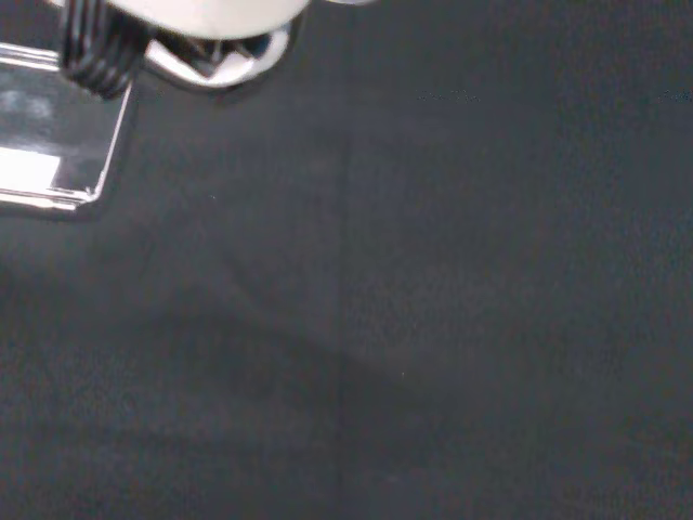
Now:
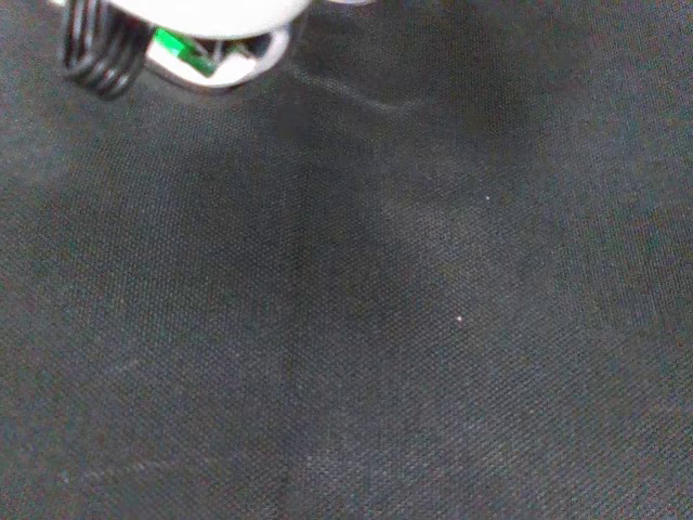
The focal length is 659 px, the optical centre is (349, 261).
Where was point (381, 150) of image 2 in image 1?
[376, 295]
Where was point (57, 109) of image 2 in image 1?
[239, 275]
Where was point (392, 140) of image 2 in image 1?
[380, 291]
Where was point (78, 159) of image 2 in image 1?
[251, 298]
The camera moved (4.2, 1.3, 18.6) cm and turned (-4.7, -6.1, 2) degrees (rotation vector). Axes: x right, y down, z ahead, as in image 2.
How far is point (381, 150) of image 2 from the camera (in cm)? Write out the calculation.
Same point in image 1: (376, 295)
Lens distortion: small
With the camera's turn undone = (376, 295) rotated by (4.7, 6.1, -2) degrees = (447, 239)
Disparity in y = 239 - 150 = 89 px
Pixels from centre = 239 - 261 = -22 px
Depth = (focal length * move down - pixels from centre * move ahead) / disparity = (659 * 1.3 - (-22) * 18.6) / 89 = (856.7 - (-409.2)) / 89 = 1265.9 / 89 = 14.2 cm
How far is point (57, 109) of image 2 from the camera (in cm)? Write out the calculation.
Same point in image 1: (239, 275)
Lens distortion: small
With the camera's turn undone = (239, 275) rotated by (4.7, 6.1, -2) degrees = (310, 224)
Disparity in x = 310 - 57 = 253 px
Pixels from centre = 310 - 349 = -39 px
Depth = (focal length * move right - pixels from centre * move ahead) / disparity = (659 * 4.2 - (-39) * 18.6) / 253 = (2767.8 - (-725.4)) / 253 = 3493.2 / 253 = 13.8 cm
